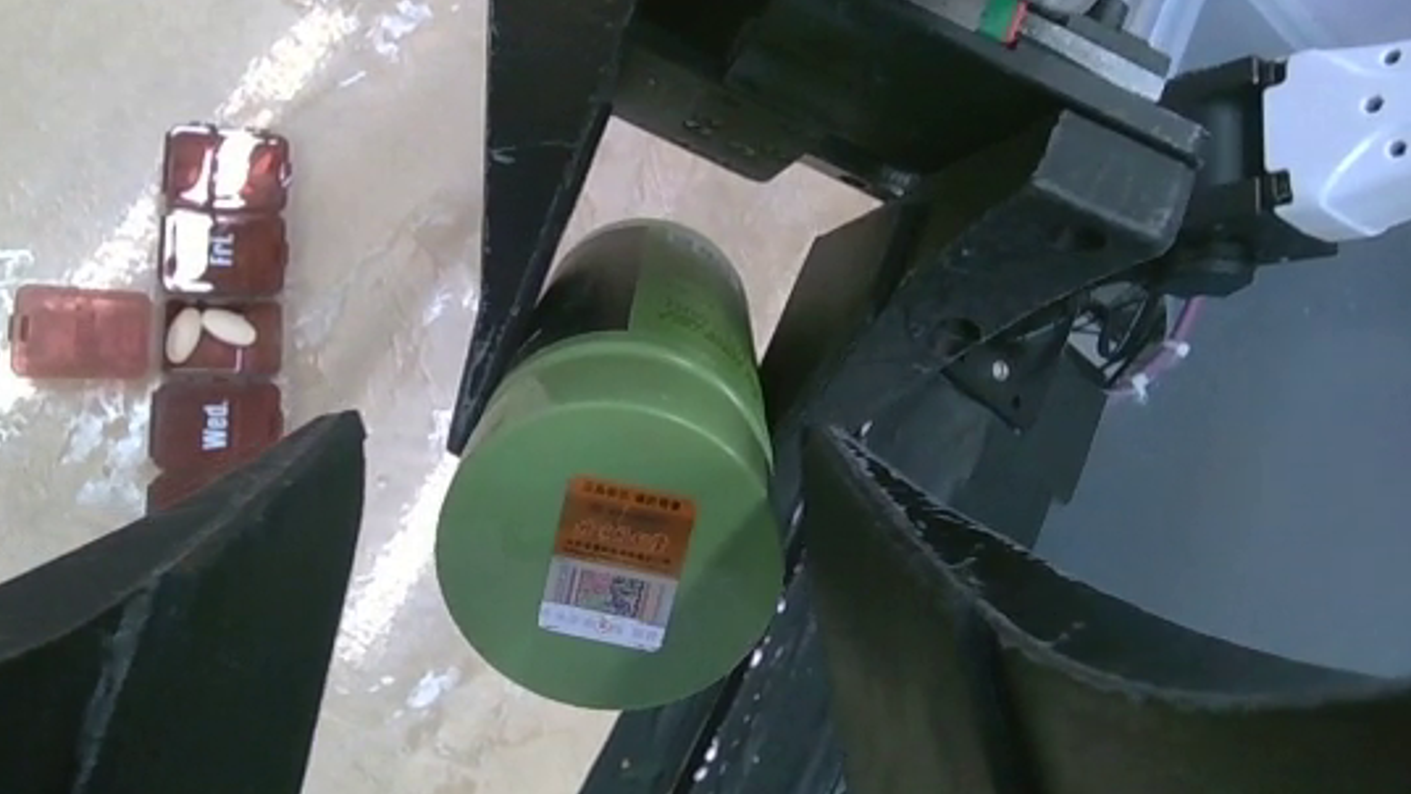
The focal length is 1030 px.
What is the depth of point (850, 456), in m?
0.12
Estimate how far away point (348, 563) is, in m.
0.14
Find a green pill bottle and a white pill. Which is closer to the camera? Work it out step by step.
Green pill bottle: at (608, 540), depth ≈ 14.3 cm
White pill: at (224, 324), depth ≈ 33.9 cm
Depths: 14.3 < 33.9
Closer: green pill bottle
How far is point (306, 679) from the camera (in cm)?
11.9
